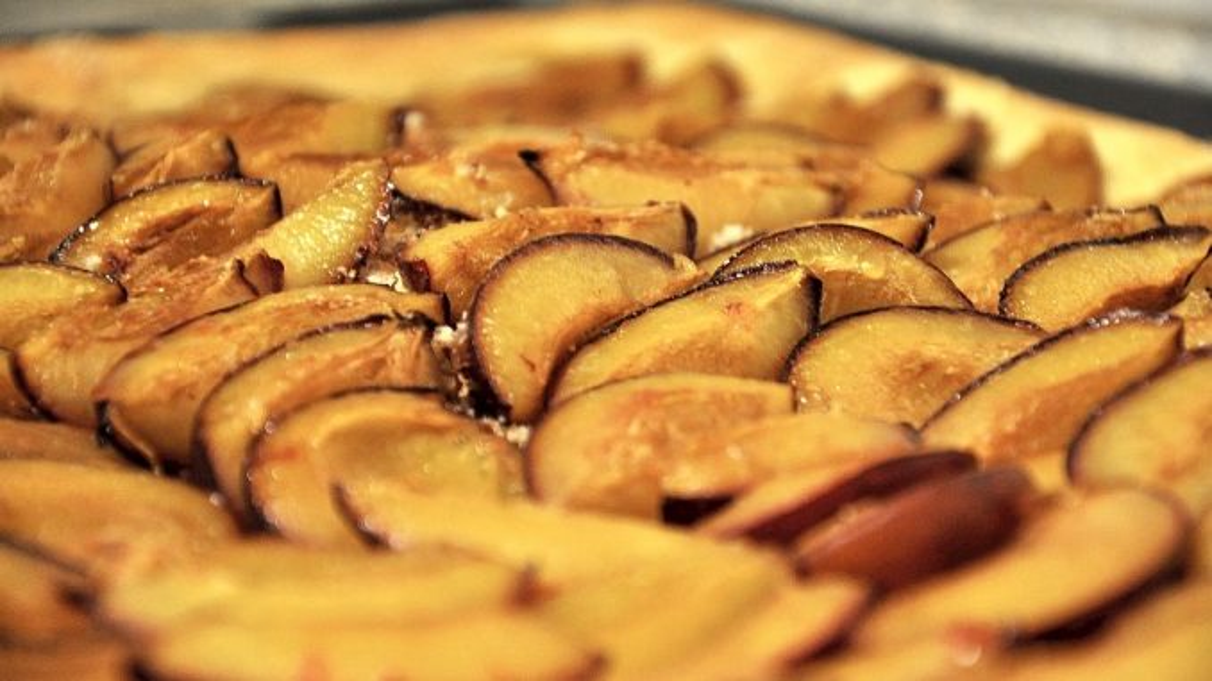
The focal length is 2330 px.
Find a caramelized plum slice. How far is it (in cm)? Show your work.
Position in the image: (542, 538)
Endpoints: (342, 506), (789, 574)
Span in the image = sqrt((789 - 342)^2 + (574 - 506)^2) = 452 px
Actual span: about 4.2 cm
Depth = focal length * actual span / span in the image = 2330 * 4.2 / 452 = 21.7 cm
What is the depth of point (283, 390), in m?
0.243
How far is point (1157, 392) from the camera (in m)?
0.239
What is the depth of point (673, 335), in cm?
25.5
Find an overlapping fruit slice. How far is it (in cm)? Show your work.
Position in the image: (308, 588)
Endpoints: (101, 599), (526, 581)
Span in the image = sqrt((526 - 101)^2 + (599 - 581)^2) = 425 px
Actual span: about 3.9 cm
Depth = focal length * actual span / span in the image = 2330 * 3.9 / 425 = 21.4 cm
